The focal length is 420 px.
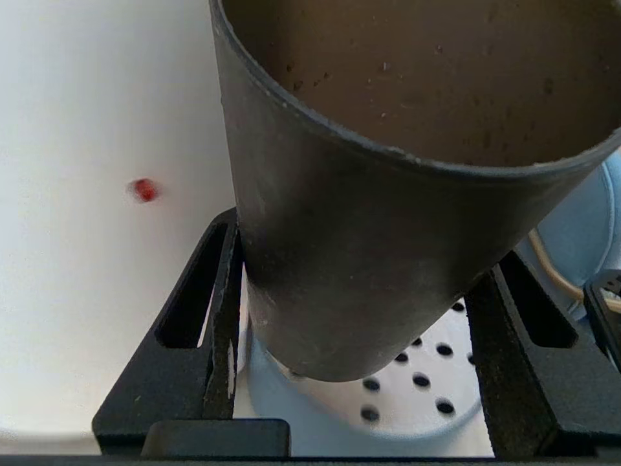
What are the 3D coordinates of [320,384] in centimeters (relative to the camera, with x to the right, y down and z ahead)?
(0.5, 7.3, 20.2)

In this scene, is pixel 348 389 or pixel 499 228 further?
pixel 348 389

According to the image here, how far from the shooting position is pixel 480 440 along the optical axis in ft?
0.79

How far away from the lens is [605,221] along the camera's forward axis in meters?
0.63

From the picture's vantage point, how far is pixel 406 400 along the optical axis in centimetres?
20.3

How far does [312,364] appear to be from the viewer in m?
0.16

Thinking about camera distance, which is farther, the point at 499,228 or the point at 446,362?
the point at 446,362

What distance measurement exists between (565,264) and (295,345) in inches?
27.68

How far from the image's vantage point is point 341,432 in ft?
0.61

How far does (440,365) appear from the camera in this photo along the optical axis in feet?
0.73

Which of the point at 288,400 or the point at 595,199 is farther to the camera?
the point at 595,199

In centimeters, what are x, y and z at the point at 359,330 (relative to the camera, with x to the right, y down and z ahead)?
(1.4, 2.9, 12.3)

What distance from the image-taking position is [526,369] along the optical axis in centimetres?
10.1

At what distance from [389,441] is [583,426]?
117 millimetres

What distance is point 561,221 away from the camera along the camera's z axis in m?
0.70

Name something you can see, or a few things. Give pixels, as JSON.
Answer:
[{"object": "cup", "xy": [387, 213]}]

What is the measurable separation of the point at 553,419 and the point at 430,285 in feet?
0.12
